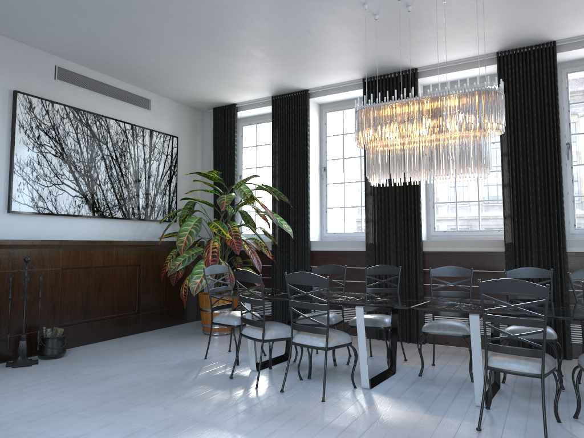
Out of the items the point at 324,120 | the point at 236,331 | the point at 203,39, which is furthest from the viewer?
the point at 324,120

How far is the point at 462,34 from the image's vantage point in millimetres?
5183

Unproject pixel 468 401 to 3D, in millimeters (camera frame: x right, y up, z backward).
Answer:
(1310, -1507, -3751)

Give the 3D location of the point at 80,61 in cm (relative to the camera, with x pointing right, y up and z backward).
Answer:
(-248, 161, -593)

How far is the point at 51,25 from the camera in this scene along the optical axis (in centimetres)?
495

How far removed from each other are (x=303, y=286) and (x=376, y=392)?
2.88 metres

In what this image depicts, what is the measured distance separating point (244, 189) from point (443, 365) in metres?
3.73

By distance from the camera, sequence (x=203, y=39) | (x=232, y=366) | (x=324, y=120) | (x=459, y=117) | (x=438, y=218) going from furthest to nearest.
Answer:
(x=324, y=120), (x=438, y=218), (x=203, y=39), (x=232, y=366), (x=459, y=117)

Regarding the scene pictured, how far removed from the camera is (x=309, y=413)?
138 inches

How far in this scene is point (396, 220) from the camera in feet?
20.3

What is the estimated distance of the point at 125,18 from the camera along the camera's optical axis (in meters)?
4.80

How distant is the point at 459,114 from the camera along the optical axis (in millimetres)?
3929

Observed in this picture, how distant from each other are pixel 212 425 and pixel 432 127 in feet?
8.94

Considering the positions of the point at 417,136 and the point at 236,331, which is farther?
the point at 236,331

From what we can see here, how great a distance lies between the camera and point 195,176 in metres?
7.93

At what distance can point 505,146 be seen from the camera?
219 inches

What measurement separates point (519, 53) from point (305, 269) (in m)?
3.67

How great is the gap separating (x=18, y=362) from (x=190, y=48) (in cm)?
364

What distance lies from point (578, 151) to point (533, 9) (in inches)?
70.3

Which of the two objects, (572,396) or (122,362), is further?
(122,362)

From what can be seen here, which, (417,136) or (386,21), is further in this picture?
(386,21)

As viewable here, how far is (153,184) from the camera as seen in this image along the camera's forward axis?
7039 millimetres

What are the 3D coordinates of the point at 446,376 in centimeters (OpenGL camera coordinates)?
(137, -157, -448)
